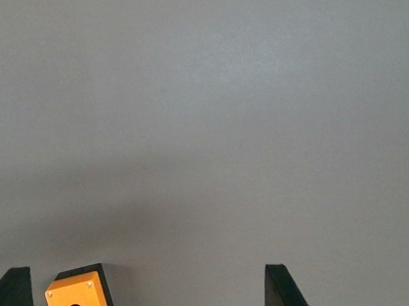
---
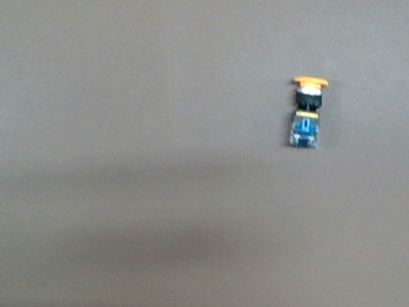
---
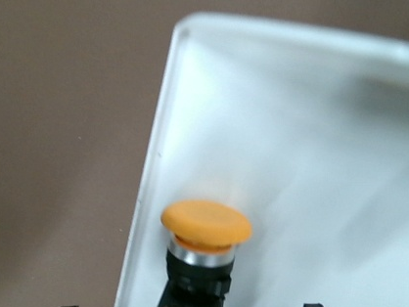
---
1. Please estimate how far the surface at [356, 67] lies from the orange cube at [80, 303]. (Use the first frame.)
530 mm
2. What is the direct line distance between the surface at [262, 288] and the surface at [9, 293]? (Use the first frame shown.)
559 mm
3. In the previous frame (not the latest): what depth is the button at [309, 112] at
519 mm
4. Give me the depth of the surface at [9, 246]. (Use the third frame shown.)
433 mm
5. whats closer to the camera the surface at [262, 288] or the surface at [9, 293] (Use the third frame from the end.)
the surface at [9, 293]
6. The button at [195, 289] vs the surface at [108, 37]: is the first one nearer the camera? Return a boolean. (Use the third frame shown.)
true
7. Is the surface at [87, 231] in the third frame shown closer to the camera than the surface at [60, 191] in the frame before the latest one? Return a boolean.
true
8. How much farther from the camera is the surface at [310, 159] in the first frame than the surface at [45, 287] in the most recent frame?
177 mm
